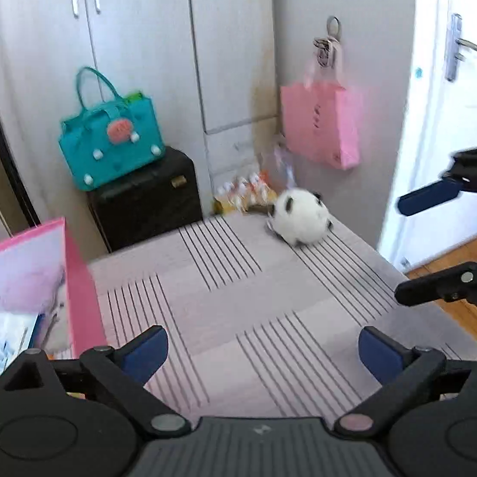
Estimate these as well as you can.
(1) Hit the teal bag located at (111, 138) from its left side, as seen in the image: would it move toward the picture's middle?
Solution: yes
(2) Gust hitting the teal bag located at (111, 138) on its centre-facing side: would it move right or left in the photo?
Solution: left
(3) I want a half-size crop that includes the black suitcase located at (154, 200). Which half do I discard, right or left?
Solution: right
